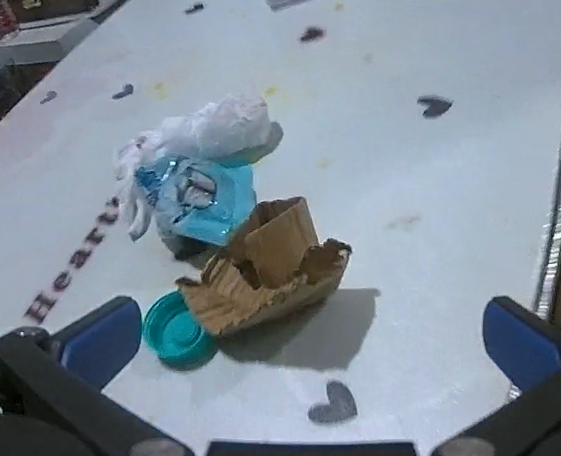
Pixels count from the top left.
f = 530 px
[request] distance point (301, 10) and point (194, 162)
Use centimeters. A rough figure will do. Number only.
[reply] 32
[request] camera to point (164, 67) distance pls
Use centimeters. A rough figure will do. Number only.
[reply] 60
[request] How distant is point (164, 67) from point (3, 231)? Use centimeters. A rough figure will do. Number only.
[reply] 27
